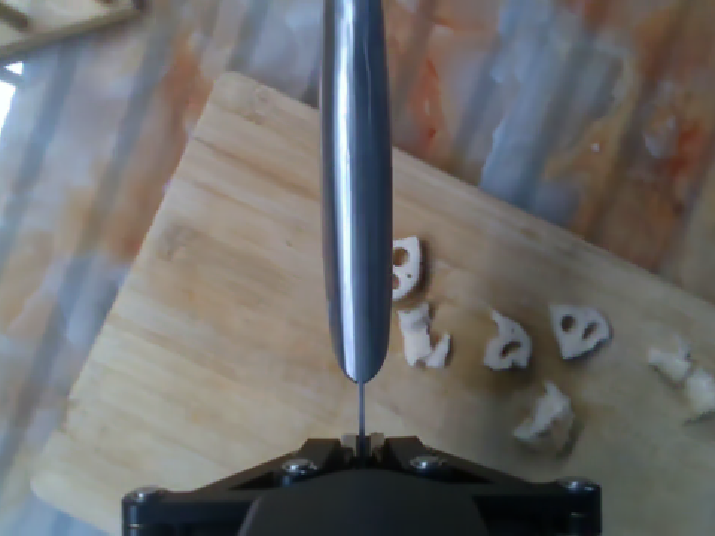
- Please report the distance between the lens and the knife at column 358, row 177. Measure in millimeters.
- Roughly 149 millimeters from the viewpoint.
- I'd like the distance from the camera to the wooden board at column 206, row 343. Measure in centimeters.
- Close to 33.6 centimeters.
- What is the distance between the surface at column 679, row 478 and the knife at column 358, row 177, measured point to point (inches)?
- I'd say 11.0 inches.
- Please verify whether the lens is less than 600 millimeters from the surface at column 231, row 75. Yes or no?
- Yes.
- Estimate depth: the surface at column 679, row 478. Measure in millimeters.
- Estimated at 339 millimeters.
